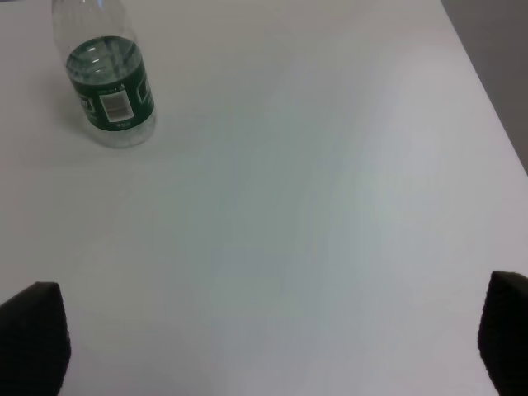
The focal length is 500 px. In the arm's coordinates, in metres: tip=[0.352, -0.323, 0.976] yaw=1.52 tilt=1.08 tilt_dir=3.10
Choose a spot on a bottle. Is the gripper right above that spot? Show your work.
Bottle: pixel (96, 41)
Where the gripper would land: below the image
Offset right in the image ≈ -0.128 m
Offset up in the image ≈ 0.278 m
Image right, in the arm's axes = (cos(yaw), sin(yaw)) = (cos(1.52), sin(1.52)) = (0.051, 0.999)
Image up, in the arm's axes = (-sin(yaw), cos(yaw)) = (-0.999, 0.051)
Move = offset right × image right + offset up × image up = -0.128 × (0.051, 0.999) + 0.278 × (-0.999, 0.051) = (-0.284, -0.114) m
Target = tip + move = (0.352, -0.323) + (-0.284, -0.114) = (0.068, -0.437) m
Length of the move = √((-0.284)² + (-0.114)²) = 0.306 m
Lined up (within 0.02 m)? 0.306 ≥ 0.02, so no
